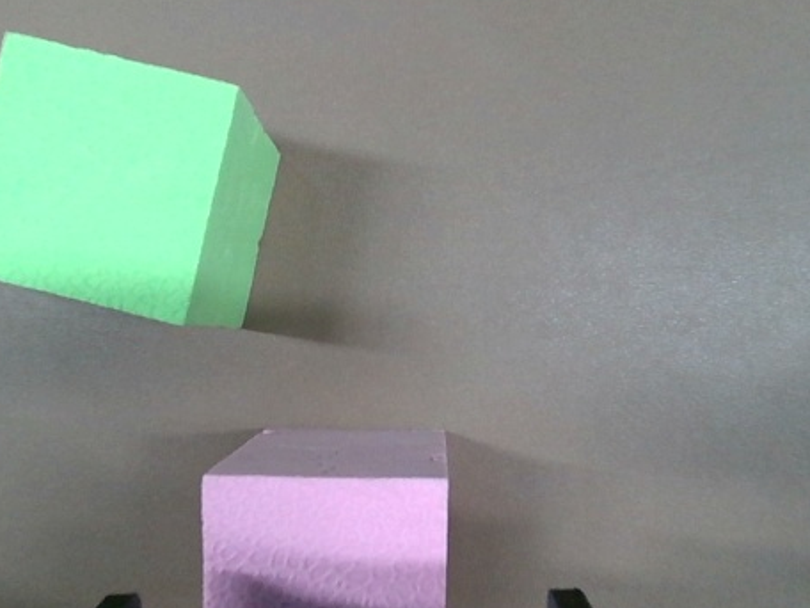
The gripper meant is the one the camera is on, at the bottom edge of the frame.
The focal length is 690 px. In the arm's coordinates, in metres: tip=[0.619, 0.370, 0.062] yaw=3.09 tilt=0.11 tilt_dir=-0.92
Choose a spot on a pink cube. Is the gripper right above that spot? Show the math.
Pink cube: pixel (327, 569)
Where the gripper would land: (352, 587)
Offset right in the image ~ -0.006 m
Offset up in the image ~ 0.005 m
Image right, in the arm's axes = (cos(yaw), sin(yaw)) = (cos(3.09), sin(3.09)) = (-0.999, 0.052)
Image up, in the arm's axes = (-sin(yaw), cos(yaw)) = (-0.052, -0.999)
Move = offset right * image right + offset up * image up = -0.006 * (-0.999, 0.052) + 0.005 * (-0.052, -0.999) = (0.006, -0.005) m
New position = tip + move = (0.619, 0.370) + (0.006, -0.005) = (0.625, 0.365) m
Length of the move = sqrt(0.006**2 + (-0.005)**2) = 0.008 m
Lined up (within 0.02 m)? 0.008 < 0.02, so yes
